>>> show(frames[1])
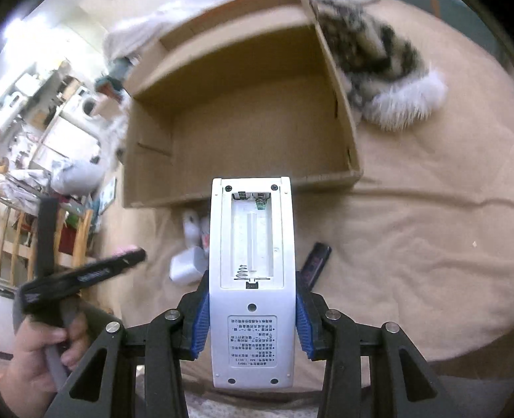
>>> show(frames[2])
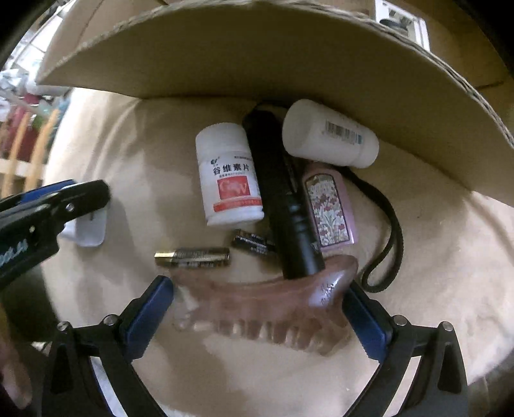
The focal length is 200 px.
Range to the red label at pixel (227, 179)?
~3.2 inches
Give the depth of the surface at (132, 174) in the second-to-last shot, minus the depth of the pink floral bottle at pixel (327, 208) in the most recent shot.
5.8 inches
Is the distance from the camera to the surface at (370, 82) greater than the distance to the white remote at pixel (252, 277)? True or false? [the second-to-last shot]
True
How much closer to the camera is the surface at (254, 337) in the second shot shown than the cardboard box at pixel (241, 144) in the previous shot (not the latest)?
7.1 inches
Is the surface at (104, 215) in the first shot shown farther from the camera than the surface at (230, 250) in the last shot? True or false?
True
